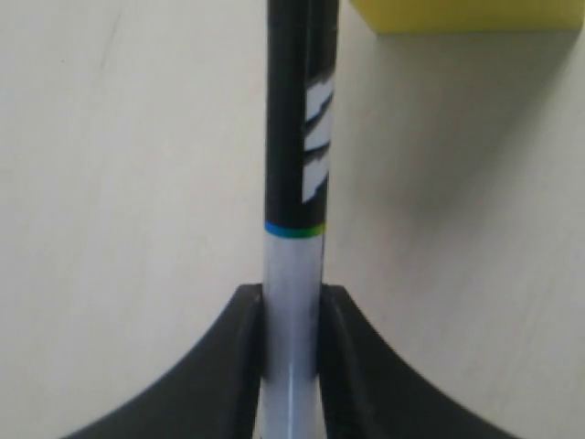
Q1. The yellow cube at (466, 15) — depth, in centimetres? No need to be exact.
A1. 13 cm.

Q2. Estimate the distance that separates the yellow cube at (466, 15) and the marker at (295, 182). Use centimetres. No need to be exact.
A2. 8 cm.

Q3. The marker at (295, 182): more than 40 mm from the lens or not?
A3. Yep.

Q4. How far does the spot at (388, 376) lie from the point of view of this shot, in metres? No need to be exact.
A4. 0.08 m.

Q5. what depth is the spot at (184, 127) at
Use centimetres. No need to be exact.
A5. 19 cm.

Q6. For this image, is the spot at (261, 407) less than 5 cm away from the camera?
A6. Nope.

